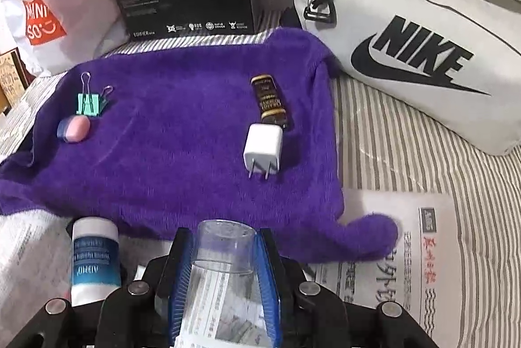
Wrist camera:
- If the wrist turned the camera toward the towel located at column 157, row 165, would it be turning right or left?
- left
- Camera's view: is rightward or leftward the way to push the bottle located at column 96, row 238 so it ends up touching the white charger plug?
- rightward
- Supposing the image were spun a quarter turn twice, would the white charger plug lie to the left or right of the bottle located at column 96, row 238?
- left
